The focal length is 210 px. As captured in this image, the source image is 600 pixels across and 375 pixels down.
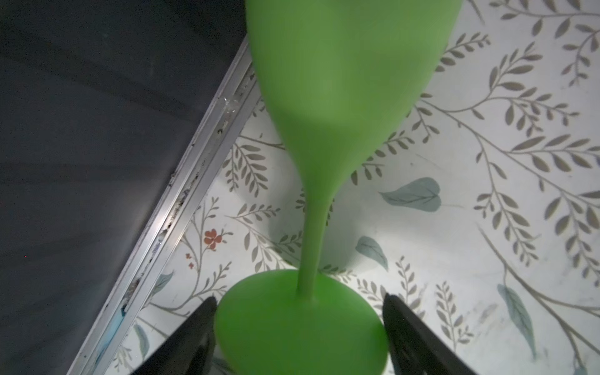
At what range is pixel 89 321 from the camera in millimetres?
211

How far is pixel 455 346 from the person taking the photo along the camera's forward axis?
12.1 cm

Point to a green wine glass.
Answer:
[324, 130]

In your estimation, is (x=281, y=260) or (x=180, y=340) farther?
(x=281, y=260)

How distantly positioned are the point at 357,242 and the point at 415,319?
0.178 ft

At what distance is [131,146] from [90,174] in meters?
0.03

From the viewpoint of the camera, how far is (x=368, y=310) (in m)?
0.10

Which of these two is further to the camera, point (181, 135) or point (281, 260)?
point (181, 135)

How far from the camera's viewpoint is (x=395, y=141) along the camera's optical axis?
0.12 metres

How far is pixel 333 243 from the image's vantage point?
0.430 feet

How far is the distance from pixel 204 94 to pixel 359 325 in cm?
18.5

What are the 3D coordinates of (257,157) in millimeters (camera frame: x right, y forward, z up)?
(-28, 137, 19)

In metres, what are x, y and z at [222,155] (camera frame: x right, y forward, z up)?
(-0.053, 0.143, 0.020)

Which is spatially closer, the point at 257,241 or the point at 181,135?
the point at 257,241

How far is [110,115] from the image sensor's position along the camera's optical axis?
0.12 m

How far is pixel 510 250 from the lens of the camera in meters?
0.11

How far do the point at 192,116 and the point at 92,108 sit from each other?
66mm

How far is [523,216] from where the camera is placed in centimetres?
11.2
